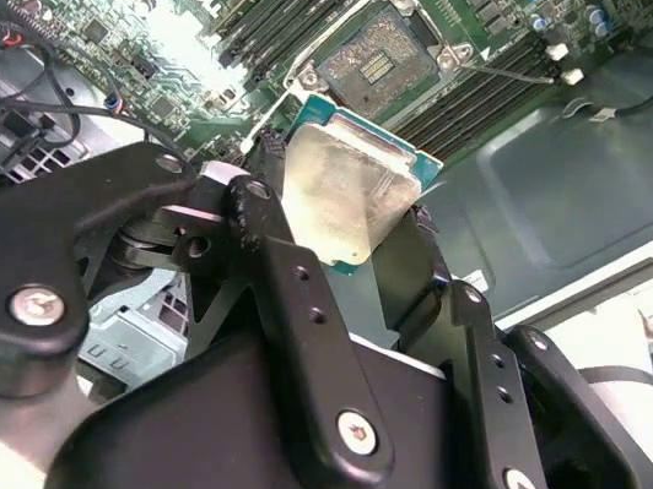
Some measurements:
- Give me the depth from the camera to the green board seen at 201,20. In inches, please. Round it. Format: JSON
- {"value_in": 11}
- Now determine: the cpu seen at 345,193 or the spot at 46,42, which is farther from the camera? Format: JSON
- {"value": "spot at 46,42"}
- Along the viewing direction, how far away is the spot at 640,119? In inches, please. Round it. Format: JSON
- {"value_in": 10}
